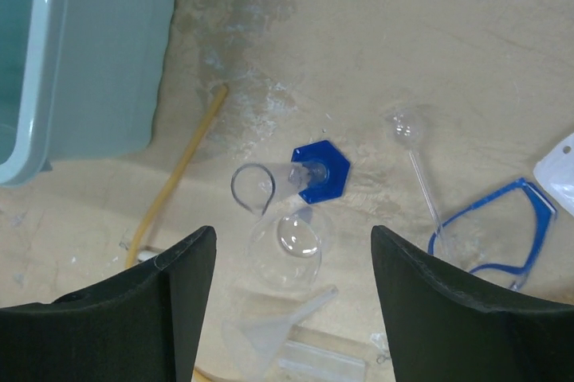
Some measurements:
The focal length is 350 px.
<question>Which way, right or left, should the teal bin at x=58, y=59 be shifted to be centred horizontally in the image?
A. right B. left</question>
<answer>A</answer>
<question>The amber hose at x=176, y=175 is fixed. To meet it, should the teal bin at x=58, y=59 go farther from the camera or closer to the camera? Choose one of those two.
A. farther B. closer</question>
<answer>A</answer>
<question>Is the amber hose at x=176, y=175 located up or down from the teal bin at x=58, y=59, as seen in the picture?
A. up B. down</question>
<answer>B</answer>
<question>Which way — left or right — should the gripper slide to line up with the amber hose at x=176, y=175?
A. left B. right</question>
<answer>A</answer>
